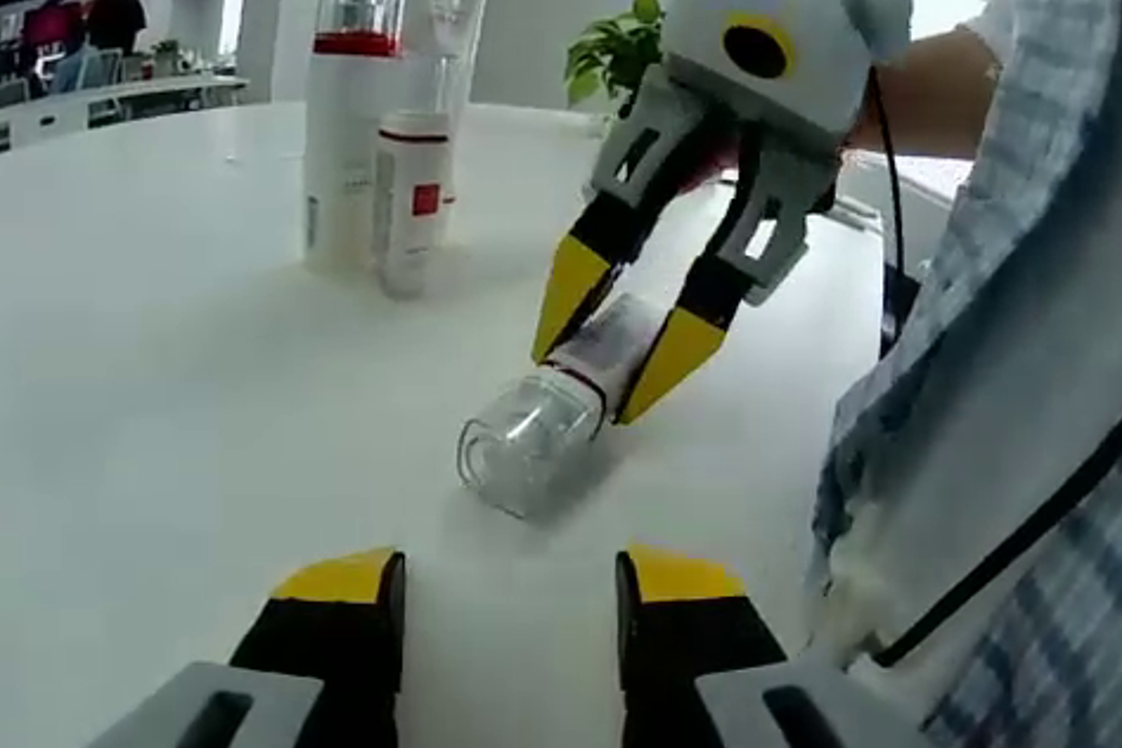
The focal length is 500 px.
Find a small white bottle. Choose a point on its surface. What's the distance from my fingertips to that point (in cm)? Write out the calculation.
Where the fingertips would meet: pixel (489, 517), depth ~ 12.4 cm
Small white bottle: pixel (413, 157), depth ~ 21.3 cm
Ahead = object depth - fingertip depth = 21.3 - 12.4 = 8.9 cm
Right of the fingertips ~ -3.6 cm
Down from the fingertips ~ -12.5 cm
Distance = sqrt(ahead**2 + right**2 + down**2) = sqrt(8.9**2 + (-3.6)**2 + (-12.5)**2) = 15.8 cm
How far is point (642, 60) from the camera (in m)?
0.942
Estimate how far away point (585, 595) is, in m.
0.115
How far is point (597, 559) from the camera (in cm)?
12.6
